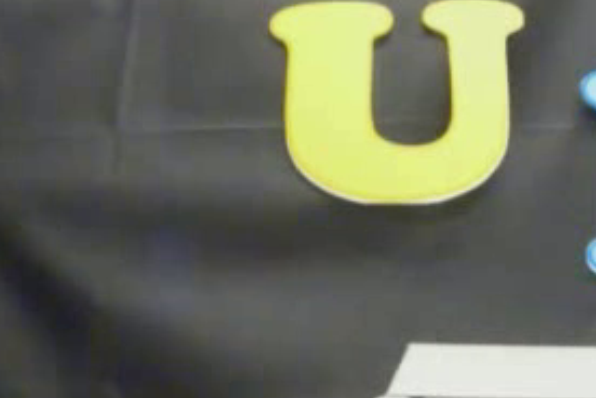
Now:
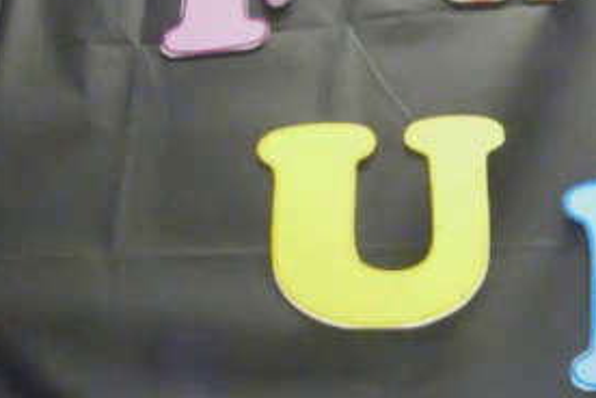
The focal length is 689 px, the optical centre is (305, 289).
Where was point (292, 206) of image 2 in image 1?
[306, 80]
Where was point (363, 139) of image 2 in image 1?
[380, 17]
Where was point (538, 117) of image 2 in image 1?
[555, 8]
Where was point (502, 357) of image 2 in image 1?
[518, 239]
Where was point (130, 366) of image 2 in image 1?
[136, 247]
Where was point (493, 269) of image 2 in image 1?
[512, 147]
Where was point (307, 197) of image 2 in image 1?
[322, 72]
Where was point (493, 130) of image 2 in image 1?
[512, 14]
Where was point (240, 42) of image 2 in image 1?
out of view
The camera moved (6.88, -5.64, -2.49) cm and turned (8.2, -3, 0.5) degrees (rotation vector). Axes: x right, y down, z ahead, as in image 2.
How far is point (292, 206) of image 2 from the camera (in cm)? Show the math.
In image 1: (306, 80)
Lens distortion: too large to triangulate
Depth by eye ≈ 102.1 cm
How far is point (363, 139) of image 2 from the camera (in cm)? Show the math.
In image 1: (380, 17)
Lens distortion: too large to triangulate
Depth by eye ≈ 103.0 cm
